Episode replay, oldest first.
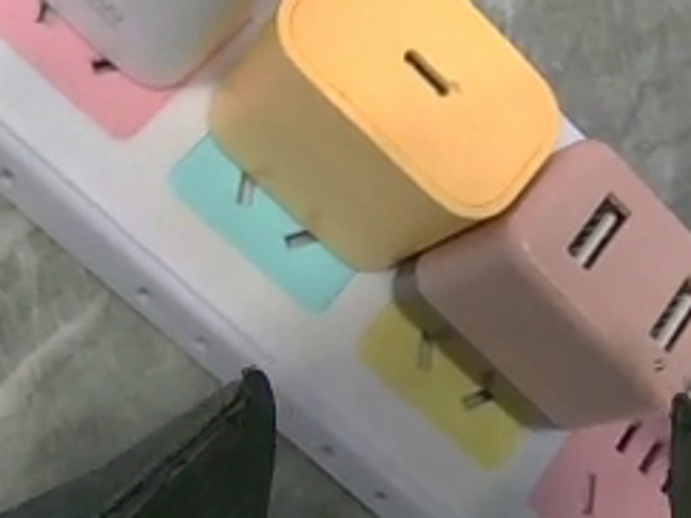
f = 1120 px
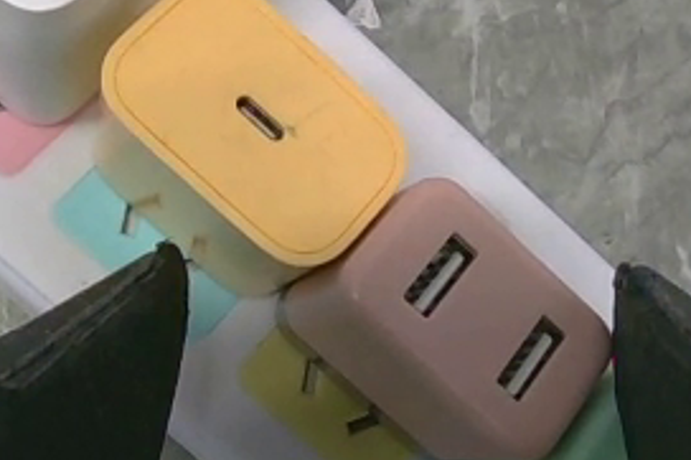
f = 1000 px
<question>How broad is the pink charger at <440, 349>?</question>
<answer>0.040 metres</answer>
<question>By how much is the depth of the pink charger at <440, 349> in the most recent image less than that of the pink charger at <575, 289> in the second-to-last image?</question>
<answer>0.021 metres</answer>
